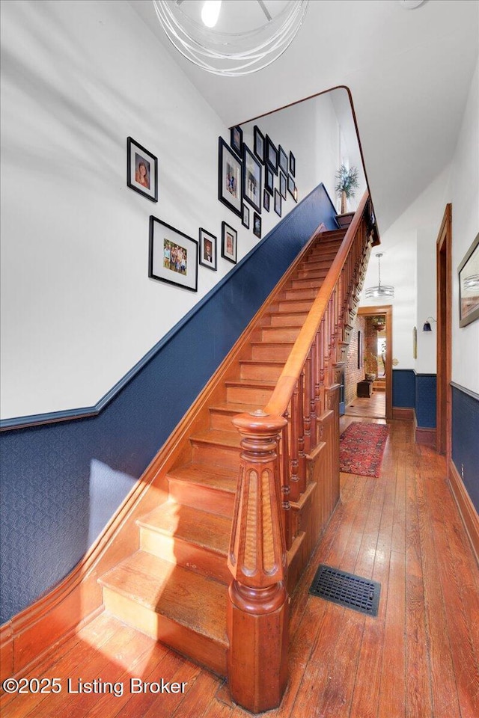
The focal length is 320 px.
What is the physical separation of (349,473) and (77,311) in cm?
288

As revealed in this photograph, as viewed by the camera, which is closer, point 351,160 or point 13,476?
point 13,476

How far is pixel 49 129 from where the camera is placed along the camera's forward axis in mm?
1344

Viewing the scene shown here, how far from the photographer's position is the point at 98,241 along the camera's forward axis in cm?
156

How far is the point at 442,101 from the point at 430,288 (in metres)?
2.81

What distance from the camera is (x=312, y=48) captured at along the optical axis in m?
1.81

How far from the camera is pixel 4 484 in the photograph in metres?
1.18

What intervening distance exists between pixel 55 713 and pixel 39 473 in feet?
2.59

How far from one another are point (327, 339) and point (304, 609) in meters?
1.49

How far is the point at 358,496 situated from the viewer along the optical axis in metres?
2.68

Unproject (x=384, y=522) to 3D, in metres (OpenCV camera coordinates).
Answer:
(1.02, 1.15, 2.25)

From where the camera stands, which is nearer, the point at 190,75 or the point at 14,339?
the point at 14,339

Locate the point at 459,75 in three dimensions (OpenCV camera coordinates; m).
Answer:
(1.38, -1.79, 2.02)

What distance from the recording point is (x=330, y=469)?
89.6 inches

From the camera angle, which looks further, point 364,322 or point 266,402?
point 364,322

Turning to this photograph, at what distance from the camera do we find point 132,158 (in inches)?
68.6

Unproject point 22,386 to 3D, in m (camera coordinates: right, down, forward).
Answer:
(-0.83, 0.10, 1.23)

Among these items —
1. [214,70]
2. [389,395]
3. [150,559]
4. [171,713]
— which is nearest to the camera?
[171,713]

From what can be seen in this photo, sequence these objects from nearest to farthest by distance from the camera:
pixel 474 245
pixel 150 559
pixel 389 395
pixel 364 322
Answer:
pixel 150 559
pixel 474 245
pixel 389 395
pixel 364 322

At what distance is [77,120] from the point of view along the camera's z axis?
1460 millimetres

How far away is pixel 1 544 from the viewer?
1177 mm

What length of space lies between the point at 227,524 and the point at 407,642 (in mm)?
890

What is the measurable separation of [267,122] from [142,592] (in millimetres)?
4191
